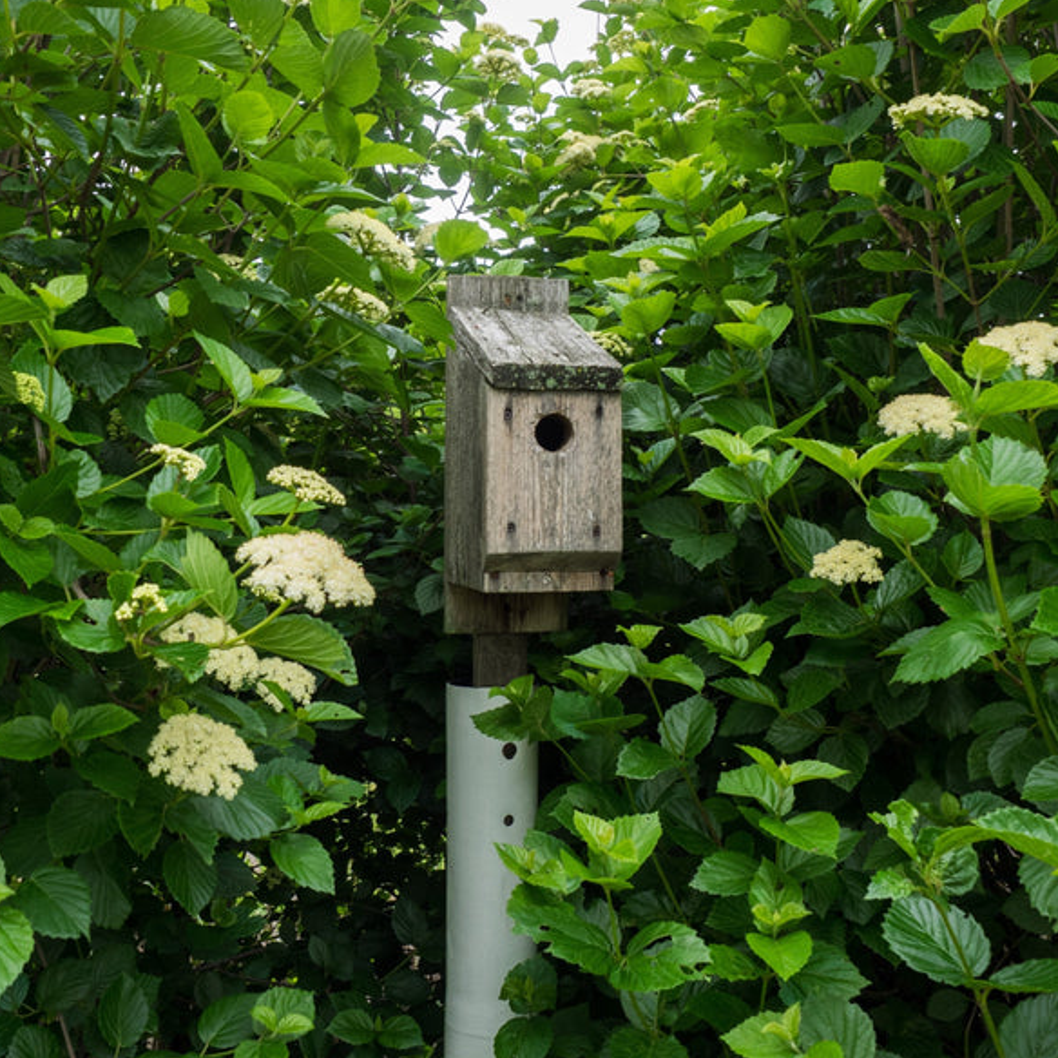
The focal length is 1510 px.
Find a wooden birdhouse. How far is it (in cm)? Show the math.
Pixel: (529, 448)
Edges: (519, 278), (537, 629)
Size in pixels = sqrt((537 - 519)**2 + (629 - 278)**2) = 351 px
True size ~ 37.7 cm
Distance from the camera = focal length * true size / size in pixels = 1510 * 37.7 / 351 = 162.2 cm
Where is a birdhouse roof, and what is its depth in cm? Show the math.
Pixel: (533, 350)
Edges: (452, 325), (620, 375)
Size in pixels = sqrt((620 - 452)**2 + (375 - 325)**2) = 175 px
True size ~ 18.9 cm
Distance from the camera = focal length * true size / size in pixels = 1510 * 18.9 / 175 = 163.1 cm
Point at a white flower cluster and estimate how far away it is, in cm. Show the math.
Pixel: (241, 660)
Edges: (171, 624), (312, 698)
Size in pixels = sqrt((312 - 171)**2 + (698 - 624)**2) = 159 px
True size ~ 13.0 cm
Distance from the camera = focal length * true size / size in pixels = 1510 * 13.0 / 159 = 123.5 cm
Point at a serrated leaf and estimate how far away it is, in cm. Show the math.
Pixel: (937, 941)
Edges: (886, 913), (988, 968)
Size in pixels = sqrt((988 - 886)**2 + (968 - 913)**2) = 116 px
True size ~ 9.3 cm
Distance from the camera = focal length * true size / size in pixels = 1510 * 9.3 / 116 = 121.1 cm
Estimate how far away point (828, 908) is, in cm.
146.1
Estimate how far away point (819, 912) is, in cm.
140.9
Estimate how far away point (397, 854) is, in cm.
214.3
